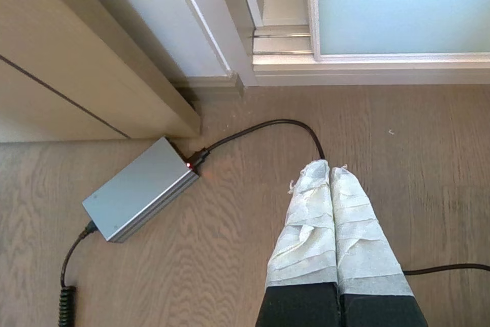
If you measured the grey power box with a tape, what would you get along its longest side? -> The length of the grey power box is about 21.7 centimeters.
Measure the width of the grey power box from the image. -> The grey power box has a width of 11.3 centimeters.
Need depth of the grey power box from the camera. -> The z-distance from the camera to the grey power box is 67.6 centimeters.
